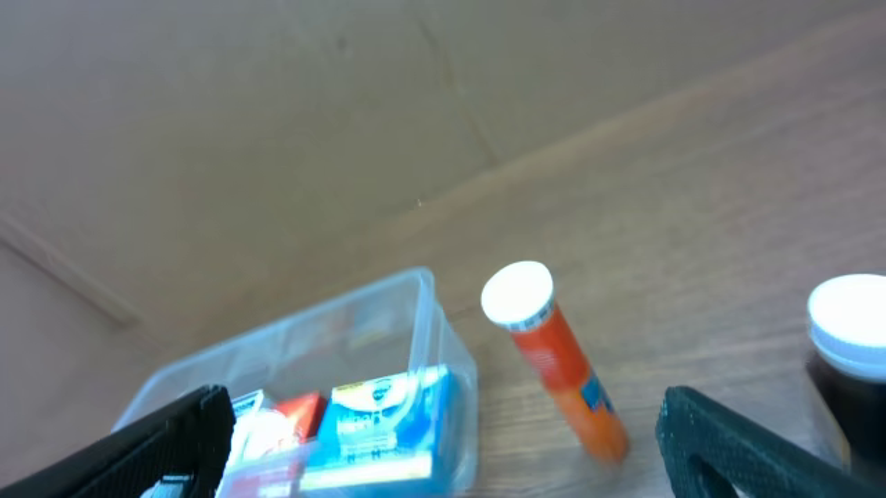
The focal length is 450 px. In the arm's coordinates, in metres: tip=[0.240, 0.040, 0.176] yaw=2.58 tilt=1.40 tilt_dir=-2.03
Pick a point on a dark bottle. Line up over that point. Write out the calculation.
Dark bottle: pixel (852, 329)
Spot straight below the gripper: below the image
Gap right in the image ≈ 0.107 m
Gap up in the image ≈ 0.047 m
Image right, in the arm's axes = (cos(yaw), sin(yaw)) = (cos(2.58), sin(2.58)) = (-0.846, 0.533)
Image up, in the arm's axes = (-sin(yaw), cos(yaw)) = (-0.533, -0.846)
Move = gap right × image right + gap up × image up = 0.107 × (-0.846, 0.533) + 0.047 × (-0.533, -0.846) = (-0.116, 0.017) m
New position = tip + move = (0.240, 0.040) + (-0.116, 0.017) = (0.124, 0.057) m
Distance to move = √((-0.116)² + 0.017²) = 0.117 m
Lined up before the move (within 0.02 m)? 0.117 ≥ 0.02, so no
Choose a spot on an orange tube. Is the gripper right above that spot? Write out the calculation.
Orange tube: pixel (561, 363)
Spot straight below the gripper: below the image
Gap right in the image ≈ 0.009 m
Gap up in the image ≈ 0.085 m
Image right, in the arm's axes = (cos(yaw), sin(yaw)) = (cos(2.58), sin(2.58)) = (-0.846, 0.533)
Image up, in the arm's axes = (-sin(yaw), cos(yaw)) = (-0.533, -0.846)
Move = gap right × image right + gap up × image up = 0.009 × (-0.846, 0.533) + 0.085 × (-0.533, -0.846) = (-0.053, -0.067) m
New position = tip + move = (0.240, 0.040) + (-0.053, -0.067) = (0.187, -0.027) m
Distance to move = √((-0.053)² + (-0.067)²) = 0.085 m
Lined up (within 0.02 m)? 0.085 ≥ 0.02, so no
